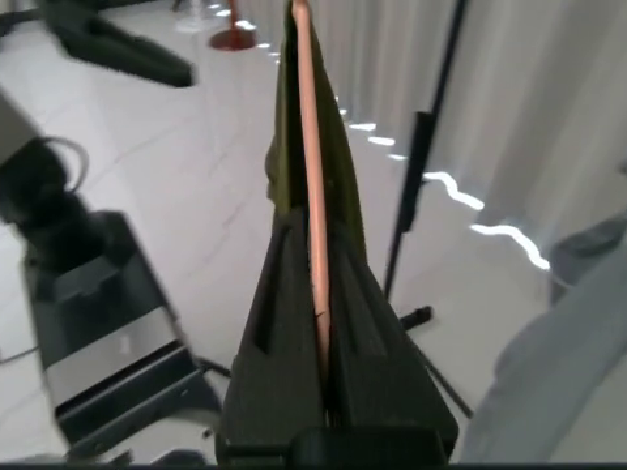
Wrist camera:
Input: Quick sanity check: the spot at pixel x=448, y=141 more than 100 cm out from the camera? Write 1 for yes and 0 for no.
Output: 1
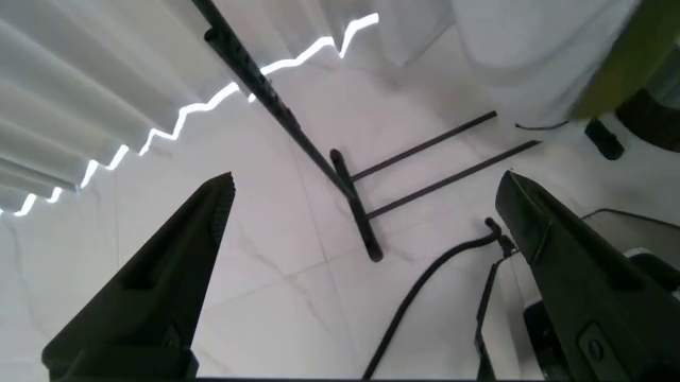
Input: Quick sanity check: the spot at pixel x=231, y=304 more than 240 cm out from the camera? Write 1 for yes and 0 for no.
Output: 0
